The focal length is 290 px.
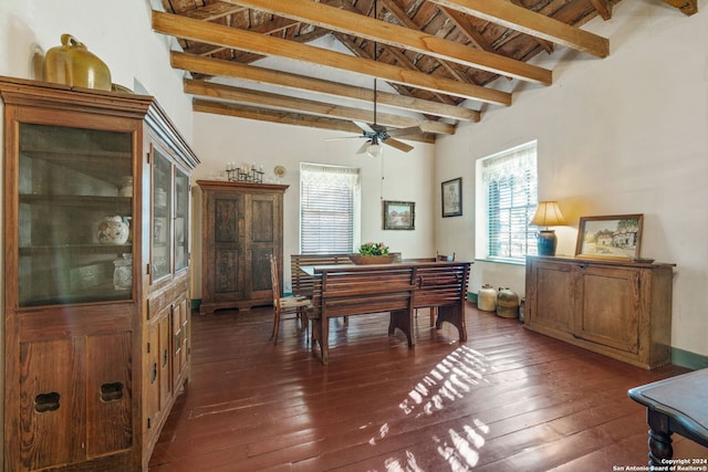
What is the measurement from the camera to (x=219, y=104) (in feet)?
15.7

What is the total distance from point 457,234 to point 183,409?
4.86m

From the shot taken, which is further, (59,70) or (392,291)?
(392,291)

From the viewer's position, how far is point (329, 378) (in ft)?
7.98

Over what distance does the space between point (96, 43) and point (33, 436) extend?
2.17 metres

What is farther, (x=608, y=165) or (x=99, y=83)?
(x=608, y=165)

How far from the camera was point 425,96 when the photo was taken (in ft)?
17.3

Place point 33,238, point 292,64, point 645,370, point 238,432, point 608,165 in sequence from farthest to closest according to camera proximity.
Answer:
point 292,64, point 608,165, point 645,370, point 238,432, point 33,238

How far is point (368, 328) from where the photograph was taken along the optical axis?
3.72m

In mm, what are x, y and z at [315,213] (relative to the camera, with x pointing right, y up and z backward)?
(-699, 405, -5367)

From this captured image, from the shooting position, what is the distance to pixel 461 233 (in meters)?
5.42

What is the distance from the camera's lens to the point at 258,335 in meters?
3.42

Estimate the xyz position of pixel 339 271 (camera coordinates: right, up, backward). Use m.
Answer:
(-0.14, -0.33, -2.75)

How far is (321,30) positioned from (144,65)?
2.80 meters

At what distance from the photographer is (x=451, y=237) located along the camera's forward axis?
568 cm

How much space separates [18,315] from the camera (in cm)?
119

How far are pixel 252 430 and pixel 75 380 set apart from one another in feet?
3.17

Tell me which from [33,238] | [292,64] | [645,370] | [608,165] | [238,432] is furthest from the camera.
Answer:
[292,64]

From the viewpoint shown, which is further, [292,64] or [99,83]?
[292,64]

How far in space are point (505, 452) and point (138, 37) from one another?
4.08m

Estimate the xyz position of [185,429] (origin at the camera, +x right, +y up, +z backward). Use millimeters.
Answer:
(-1033, -1185, -1795)

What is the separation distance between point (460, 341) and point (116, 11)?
419cm

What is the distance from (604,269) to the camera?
2.92 meters
